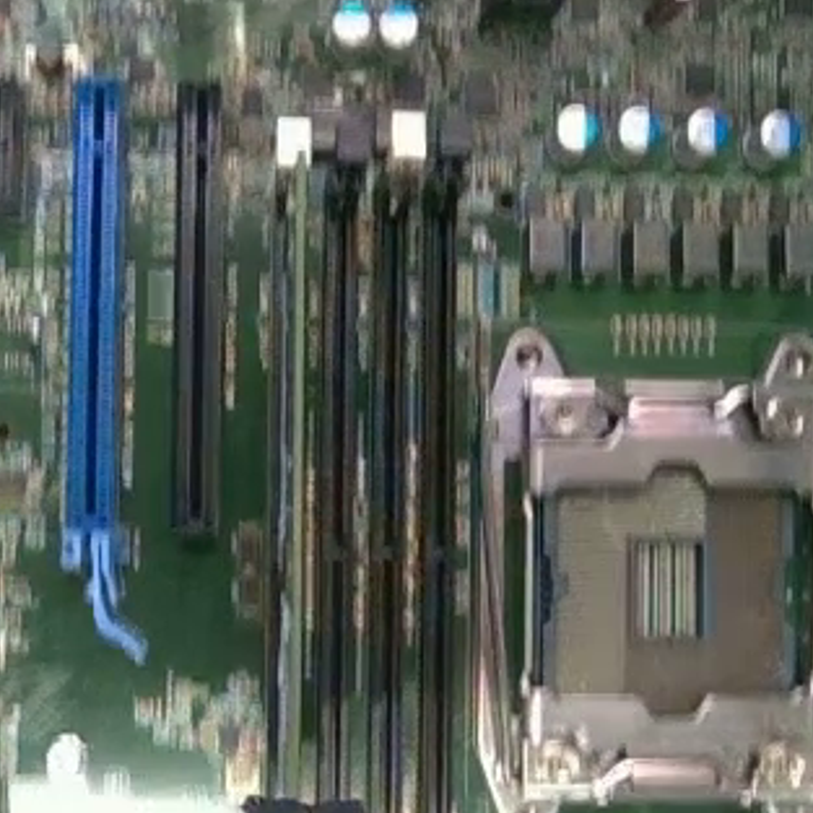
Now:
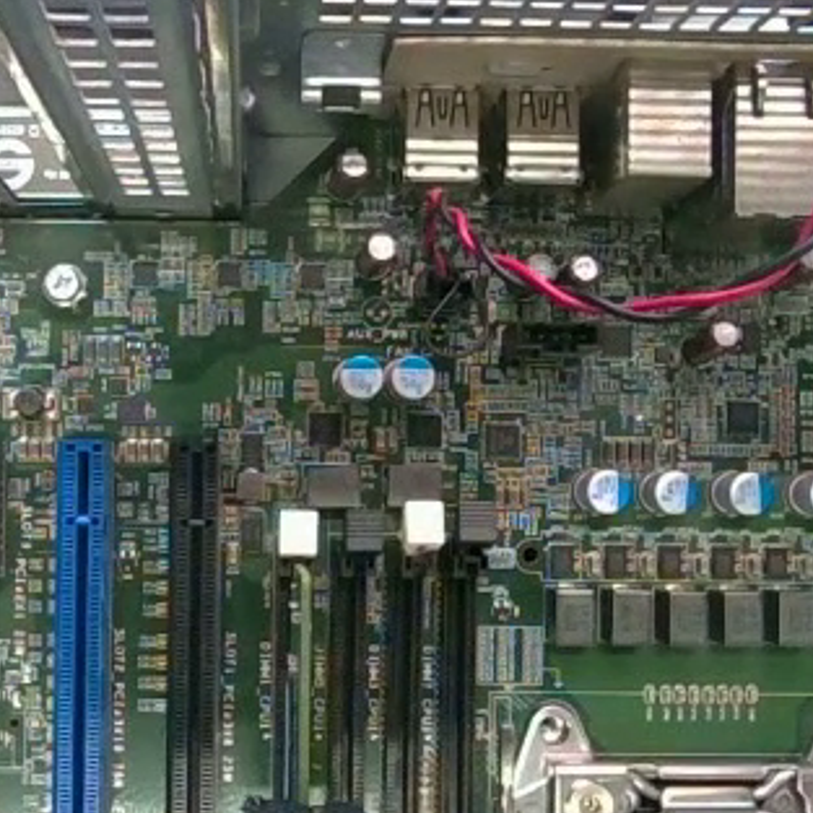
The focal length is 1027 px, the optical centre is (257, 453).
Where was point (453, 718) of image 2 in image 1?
[436, 342]
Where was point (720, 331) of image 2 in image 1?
out of view
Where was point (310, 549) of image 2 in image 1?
[305, 170]
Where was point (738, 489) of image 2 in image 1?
[695, 129]
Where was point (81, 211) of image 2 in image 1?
out of view
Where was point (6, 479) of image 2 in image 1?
[28, 125]
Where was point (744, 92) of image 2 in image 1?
out of view
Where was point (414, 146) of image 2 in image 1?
out of view
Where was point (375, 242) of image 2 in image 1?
out of view
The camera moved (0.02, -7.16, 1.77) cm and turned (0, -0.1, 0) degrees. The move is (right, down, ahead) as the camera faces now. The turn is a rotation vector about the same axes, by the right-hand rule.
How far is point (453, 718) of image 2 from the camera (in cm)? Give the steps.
Match in image 1: (436, 342)
Lens distortion: small
With the camera's turn undone = (436, 342) rotated by (0, 0.1, 0) degrees = (438, 342)
Shift in y = 342 − 718 = -376 px
Pixels from centre = 342 − 453 = -111 px
Depth = (focal length × move down − pixels from centre × move ahead) / shift = (1027 × (-7.16) − (-111) × 1.77) / (-376) = (-7353.32 − (-196.47)) / (-376) = -7156.85 / (-376) = 19.0 cm
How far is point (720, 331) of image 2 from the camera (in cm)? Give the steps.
Match in image 1: out of view, so can't triangulate
Depth ≈ 18.3 cm
